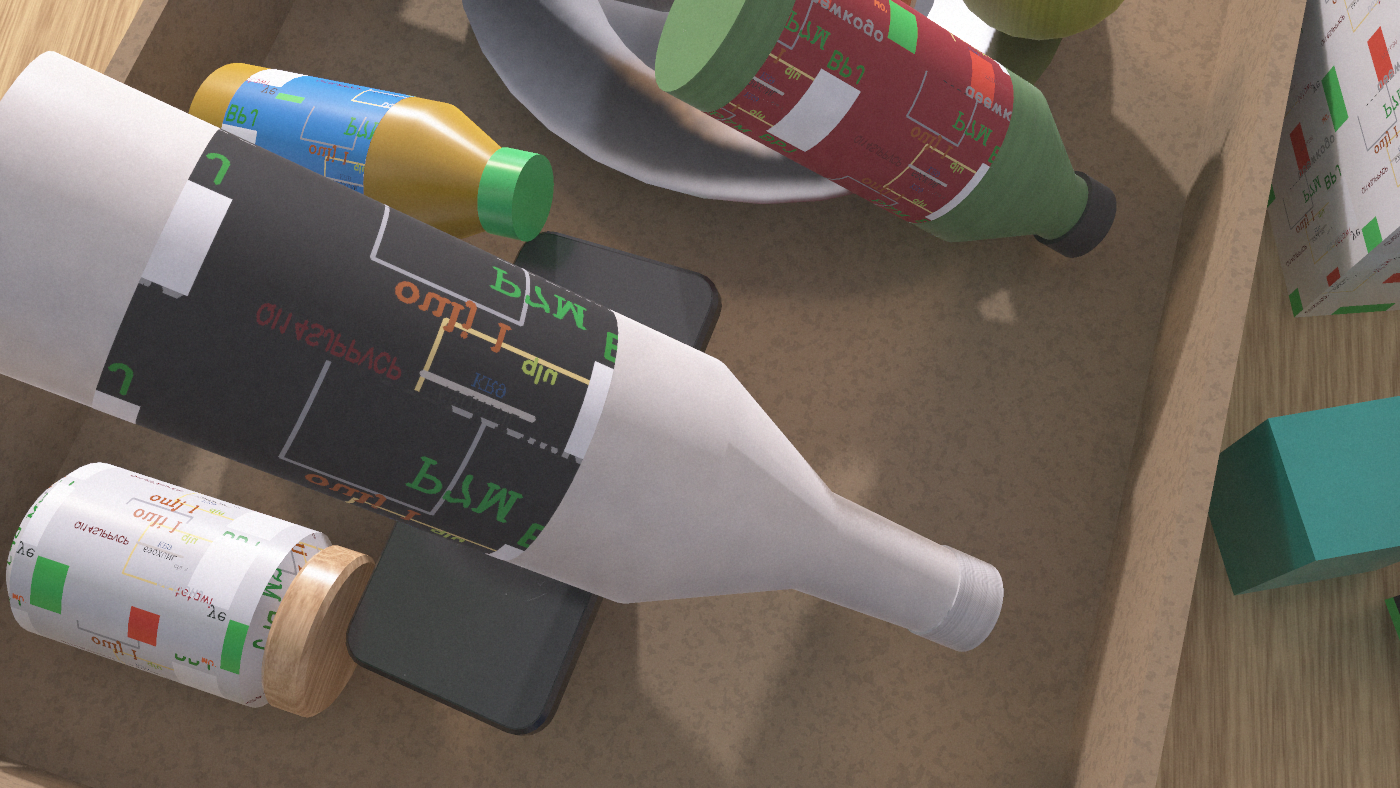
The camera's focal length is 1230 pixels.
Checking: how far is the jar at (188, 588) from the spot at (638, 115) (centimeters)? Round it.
around 25 cm

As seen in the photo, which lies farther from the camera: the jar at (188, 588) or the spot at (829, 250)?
the spot at (829, 250)

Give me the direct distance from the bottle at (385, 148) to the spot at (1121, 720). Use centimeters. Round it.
around 30 cm

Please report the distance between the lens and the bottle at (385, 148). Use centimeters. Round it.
around 41 cm

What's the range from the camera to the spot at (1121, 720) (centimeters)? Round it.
around 38 cm

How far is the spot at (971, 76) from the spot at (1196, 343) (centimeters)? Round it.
around 12 cm

